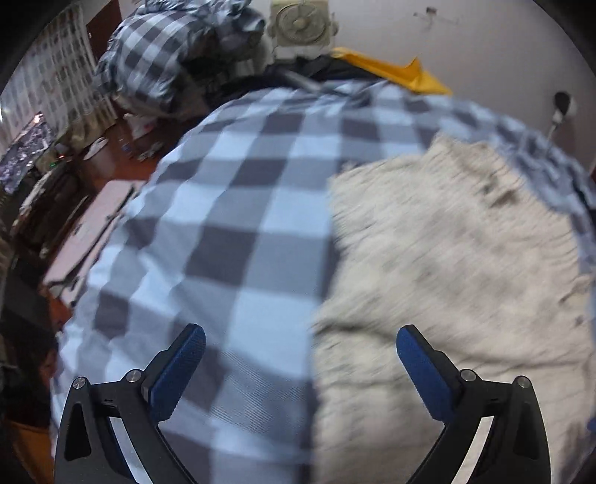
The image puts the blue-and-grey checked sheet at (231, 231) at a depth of 26.1 centimetres.
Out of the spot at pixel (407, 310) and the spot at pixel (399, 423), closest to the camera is the spot at pixel (399, 423).
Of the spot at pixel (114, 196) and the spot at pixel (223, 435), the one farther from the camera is the spot at pixel (114, 196).
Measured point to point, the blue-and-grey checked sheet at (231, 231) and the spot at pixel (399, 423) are 26.5 centimetres apart.
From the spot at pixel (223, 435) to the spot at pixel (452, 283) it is 26.6 centimetres.
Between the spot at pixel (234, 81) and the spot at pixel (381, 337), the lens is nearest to the spot at pixel (381, 337).
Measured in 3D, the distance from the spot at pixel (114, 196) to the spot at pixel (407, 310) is 165.4 centimetres.
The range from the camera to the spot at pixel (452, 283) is 20.5 centimetres.
